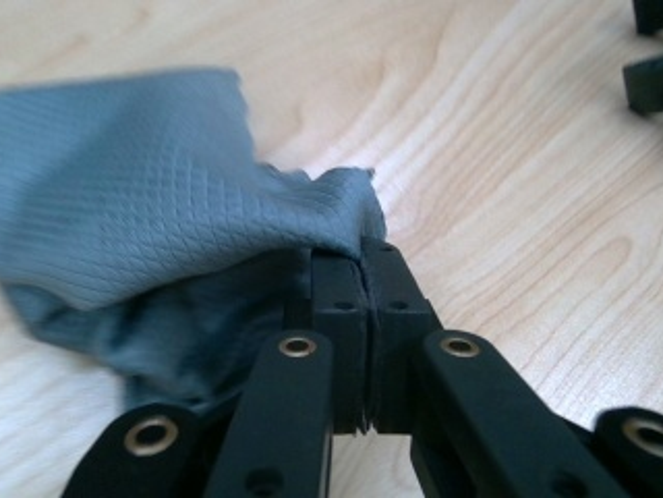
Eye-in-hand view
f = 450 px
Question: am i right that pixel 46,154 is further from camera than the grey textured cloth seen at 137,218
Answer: Yes.

